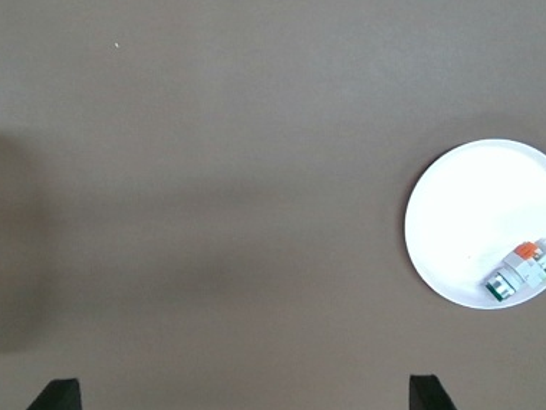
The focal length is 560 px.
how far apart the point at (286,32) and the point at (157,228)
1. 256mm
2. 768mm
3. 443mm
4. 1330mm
1
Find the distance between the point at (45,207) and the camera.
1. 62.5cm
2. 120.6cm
1
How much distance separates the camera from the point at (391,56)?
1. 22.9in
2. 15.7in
1
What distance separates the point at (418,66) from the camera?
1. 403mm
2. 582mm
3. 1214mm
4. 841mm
2
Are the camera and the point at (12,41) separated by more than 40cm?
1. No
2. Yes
2
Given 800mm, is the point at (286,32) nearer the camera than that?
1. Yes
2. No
1
